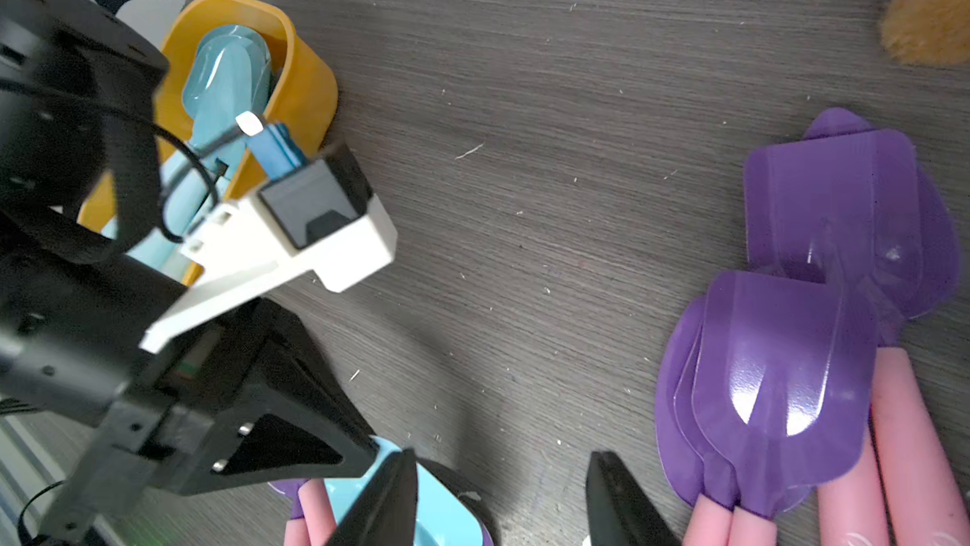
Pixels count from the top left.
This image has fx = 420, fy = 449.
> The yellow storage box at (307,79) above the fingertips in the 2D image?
yes
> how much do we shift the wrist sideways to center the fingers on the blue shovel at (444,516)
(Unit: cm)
3.9 cm to the left
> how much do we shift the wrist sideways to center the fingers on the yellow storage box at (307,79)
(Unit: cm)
15.7 cm to the left
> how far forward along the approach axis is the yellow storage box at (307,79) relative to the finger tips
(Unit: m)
0.273 m
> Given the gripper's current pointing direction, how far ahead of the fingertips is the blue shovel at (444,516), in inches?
3.5 in
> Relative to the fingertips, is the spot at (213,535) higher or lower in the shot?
lower
